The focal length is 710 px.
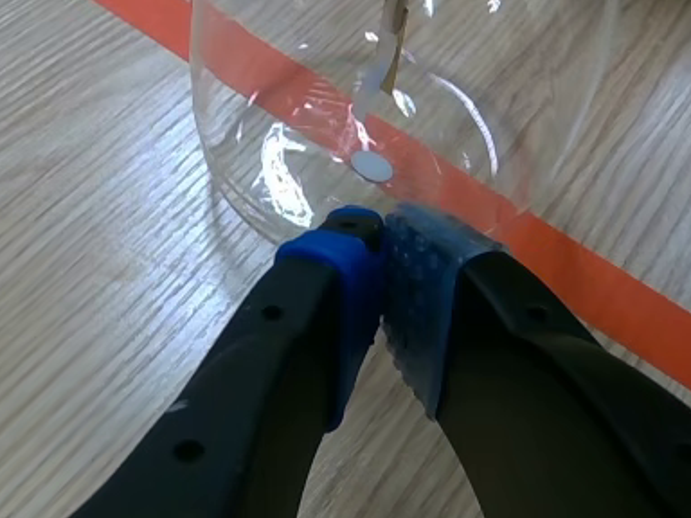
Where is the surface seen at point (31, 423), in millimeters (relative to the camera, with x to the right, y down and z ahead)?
(-70, 36, 157)

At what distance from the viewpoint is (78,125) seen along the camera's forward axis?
0.196 m

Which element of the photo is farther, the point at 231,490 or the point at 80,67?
the point at 80,67

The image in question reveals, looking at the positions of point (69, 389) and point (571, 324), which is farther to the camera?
point (69, 389)

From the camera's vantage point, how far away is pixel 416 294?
4.46 inches

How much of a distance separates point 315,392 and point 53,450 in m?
0.085

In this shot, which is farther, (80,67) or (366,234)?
(80,67)

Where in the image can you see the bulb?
(287, 35)

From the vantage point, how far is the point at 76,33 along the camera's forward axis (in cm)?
21.2

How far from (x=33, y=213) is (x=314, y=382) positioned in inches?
4.66

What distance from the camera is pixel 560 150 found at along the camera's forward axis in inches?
8.08

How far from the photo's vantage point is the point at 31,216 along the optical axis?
0.181 metres

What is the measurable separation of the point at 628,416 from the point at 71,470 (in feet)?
0.402

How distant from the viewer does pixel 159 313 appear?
17.2 centimetres

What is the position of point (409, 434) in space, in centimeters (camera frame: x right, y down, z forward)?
(1.4, 4.0, 16.4)

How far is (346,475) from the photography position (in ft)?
0.519

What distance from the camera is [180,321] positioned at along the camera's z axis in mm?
171
